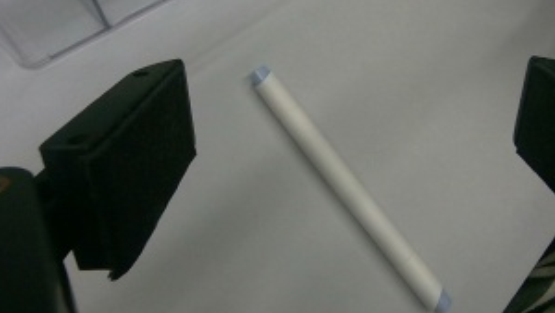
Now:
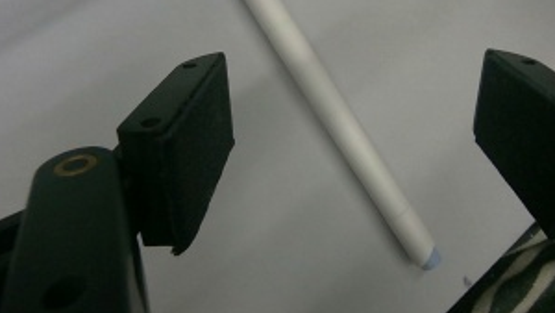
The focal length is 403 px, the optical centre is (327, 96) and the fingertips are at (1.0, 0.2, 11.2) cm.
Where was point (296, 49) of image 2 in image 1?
[302, 126]
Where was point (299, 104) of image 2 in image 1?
[308, 173]
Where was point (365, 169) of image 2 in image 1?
[369, 221]
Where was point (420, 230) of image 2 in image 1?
[427, 275]
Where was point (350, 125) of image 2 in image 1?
[352, 183]
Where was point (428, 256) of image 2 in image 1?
[437, 299]
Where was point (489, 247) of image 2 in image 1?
[497, 290]
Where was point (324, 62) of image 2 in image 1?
[328, 137]
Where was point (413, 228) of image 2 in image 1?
[420, 273]
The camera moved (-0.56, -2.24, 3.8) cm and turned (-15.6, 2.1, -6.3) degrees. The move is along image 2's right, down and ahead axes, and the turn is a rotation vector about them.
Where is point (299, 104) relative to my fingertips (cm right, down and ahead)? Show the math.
Match in image 1: (308, 173)
Lens distortion: small
With the camera's turn undone = (308, 173) rotated by (15.6, -2.1, 6.3) degrees = (291, 59)
Disparity in y = 59 − 104 = -45 px
Pixels from centre = 59 − 96 = -37 px
Depth = (focal length × move down − pixels from centre × move ahead) ÷ disparity = (403 × (-2.24) − (-37) × 3.8) ÷ (-45) = (-902.72 − (-140.6)) ÷ (-45) = -762.12 ÷ (-45) = 16.9 cm
Right of the camera = (x − centre x) × depth ÷ focal length = (299 − 327) × 16.9 ÷ 403 = -1.2 cm
Down from the camera = (y − centre y) × depth ÷ focal length = (104 − 96) × 16.9 ÷ 403 = 0.3 cm
From the fingertips = (right, down, depth) − fingertips = (-1.2, 0.3, 16.9) − (1.0, 0.2, 11.2) = (-2.2, 0.1, 5.7) cm
Would closing now pinch that exact spot? no
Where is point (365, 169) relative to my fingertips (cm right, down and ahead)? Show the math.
Match in image 1: (369, 221)
Lens distortion: small
With the camera's turn undone = (369, 221) rotated by (15.6, -2.1, 6.3) degrees = (345, 110)
Disparity in y = 110 − 169 = -59 px
Pixels from centre = 110 − 96 = 14 px
Depth = (focal length × move down − pixels from centre × move ahead) ÷ disparity = (403 × (-2.24) − 14 × 3.8) ÷ (-59) = (-902.72 − 53.2) ÷ (-59) = -955.92 ÷ (-59) = 16.2 cm
Right of the camera = (x − centre x) × depth ÷ focal length = (365 − 327) × 16.2 ÷ 403 = 1.5 cm
Down from the camera = (y − centre y) × depth ÷ focal length = (169 − 96) × 16.2 ÷ 403 = 2.9 cm
From the fingertips = (right, down, depth) − fingertips = (1.5, 2.9, 16.2) − (1.0, 0.2, 11.2) = (0.5, 2.7, 5.0) cm
Would closing now pinch that exact spot? no
